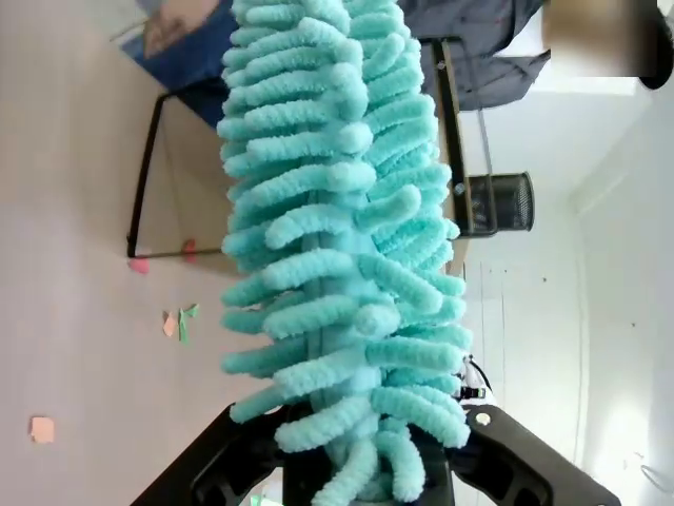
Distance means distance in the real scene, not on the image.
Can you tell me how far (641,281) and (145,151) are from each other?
279.9 centimetres

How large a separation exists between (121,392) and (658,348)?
2.70 meters

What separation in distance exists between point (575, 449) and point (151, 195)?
370.5 cm

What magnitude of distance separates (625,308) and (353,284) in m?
3.01

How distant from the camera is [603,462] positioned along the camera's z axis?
2.20m

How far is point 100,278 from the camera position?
320 millimetres

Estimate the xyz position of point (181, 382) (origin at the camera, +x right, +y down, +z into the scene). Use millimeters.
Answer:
(-193, 153, 430)

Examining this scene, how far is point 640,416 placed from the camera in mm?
1834

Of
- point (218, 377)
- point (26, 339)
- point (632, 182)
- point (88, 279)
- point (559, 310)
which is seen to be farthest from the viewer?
point (559, 310)

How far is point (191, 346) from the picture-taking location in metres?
0.46

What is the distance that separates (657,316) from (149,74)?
8.970ft

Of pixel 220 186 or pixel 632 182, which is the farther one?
pixel 632 182

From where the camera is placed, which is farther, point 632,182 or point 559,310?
point 559,310

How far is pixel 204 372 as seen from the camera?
1.579ft

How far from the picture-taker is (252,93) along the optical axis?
10.1 cm

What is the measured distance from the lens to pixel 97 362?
304 millimetres

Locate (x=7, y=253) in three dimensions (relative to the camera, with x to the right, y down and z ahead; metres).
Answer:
(-0.258, -0.004, 0.217)

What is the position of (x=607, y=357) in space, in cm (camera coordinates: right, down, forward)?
(216.0, 79.3, 244.3)

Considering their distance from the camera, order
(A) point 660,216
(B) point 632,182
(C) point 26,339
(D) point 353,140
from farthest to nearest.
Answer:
(B) point 632,182 → (A) point 660,216 → (C) point 26,339 → (D) point 353,140

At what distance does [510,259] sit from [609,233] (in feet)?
2.97

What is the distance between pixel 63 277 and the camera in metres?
0.28

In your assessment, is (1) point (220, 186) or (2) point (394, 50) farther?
(1) point (220, 186)

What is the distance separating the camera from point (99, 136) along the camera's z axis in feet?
1.04
